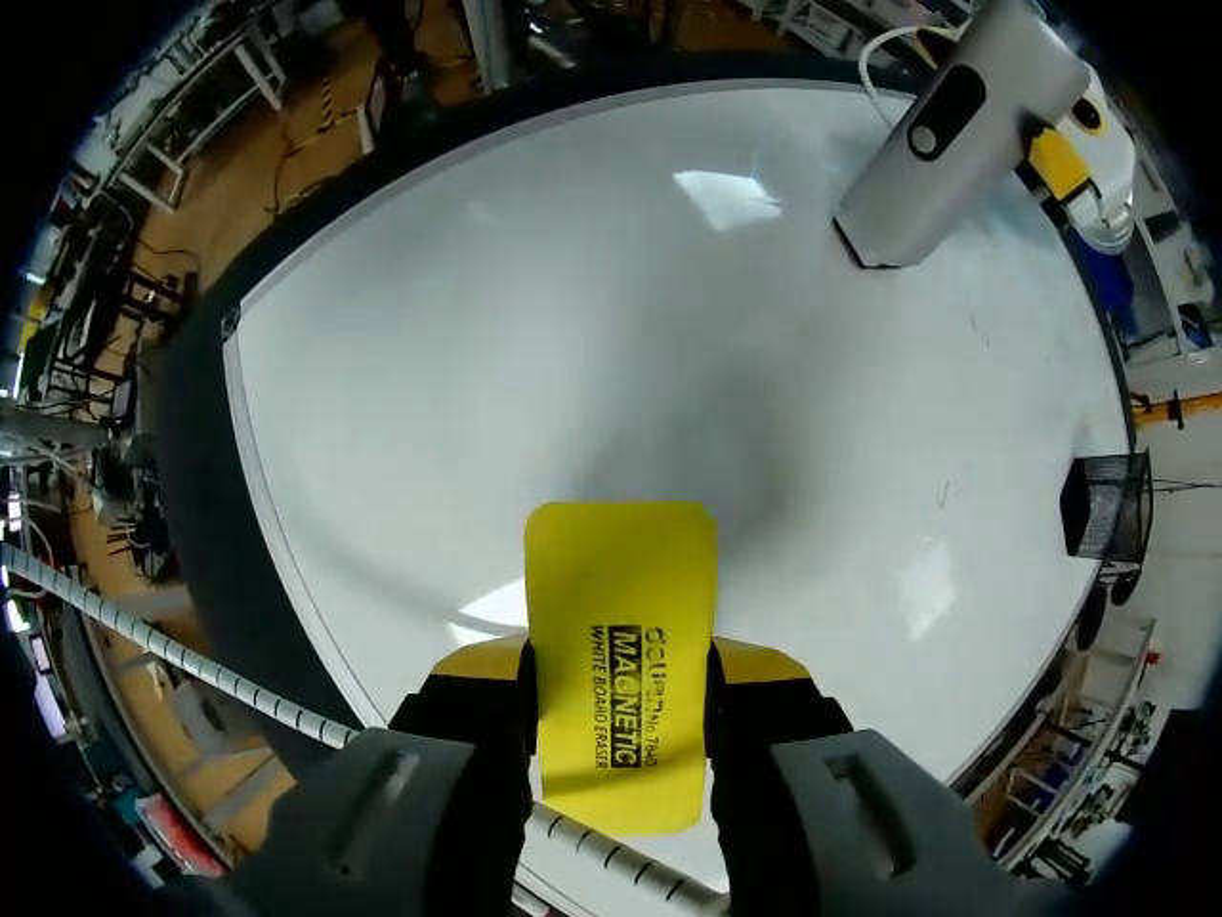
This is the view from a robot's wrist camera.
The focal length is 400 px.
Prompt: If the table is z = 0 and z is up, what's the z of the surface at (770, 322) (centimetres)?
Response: 0.0

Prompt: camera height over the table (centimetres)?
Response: 16.7

